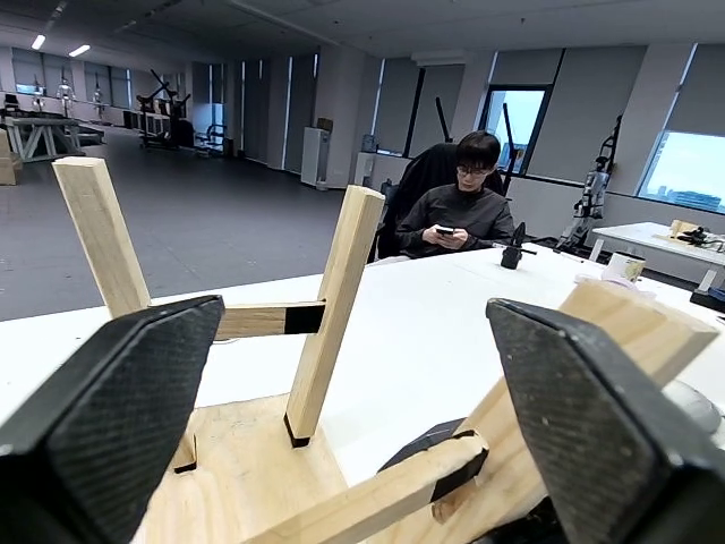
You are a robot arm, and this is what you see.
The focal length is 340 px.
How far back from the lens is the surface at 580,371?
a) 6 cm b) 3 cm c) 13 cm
a
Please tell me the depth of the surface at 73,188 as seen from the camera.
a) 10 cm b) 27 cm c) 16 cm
c
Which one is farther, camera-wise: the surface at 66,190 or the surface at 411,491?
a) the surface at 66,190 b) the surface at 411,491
a
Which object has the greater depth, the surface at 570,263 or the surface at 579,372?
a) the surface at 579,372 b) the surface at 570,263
b
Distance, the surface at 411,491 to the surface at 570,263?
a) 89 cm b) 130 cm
b
